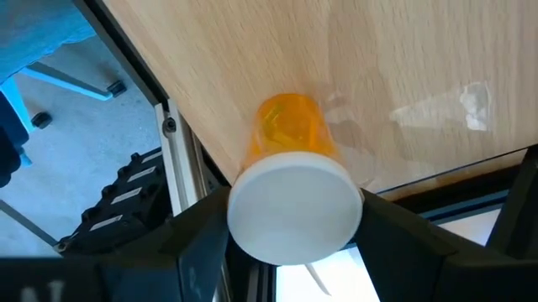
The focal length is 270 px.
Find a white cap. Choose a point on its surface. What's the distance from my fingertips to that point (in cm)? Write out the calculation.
Where the fingertips would meet: pixel (293, 195), depth: about 10.9 cm
White cap: pixel (296, 202), depth: about 8.6 cm
Ahead = object depth - fingertip depth = 8.6 - 10.9 = -2.3 cm
Right of the fingertips: about -0.1 cm
Down from the fingertips: about -0.2 cm
Distance = sqrt(ahead^2 + right^2 + down^2) = sqrt((-2.3)^2 + (-0.1)^2 + (-0.2)^2) = 2.3 cm
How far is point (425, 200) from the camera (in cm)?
18.3
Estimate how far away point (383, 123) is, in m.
0.142
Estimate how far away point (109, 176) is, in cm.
132.7
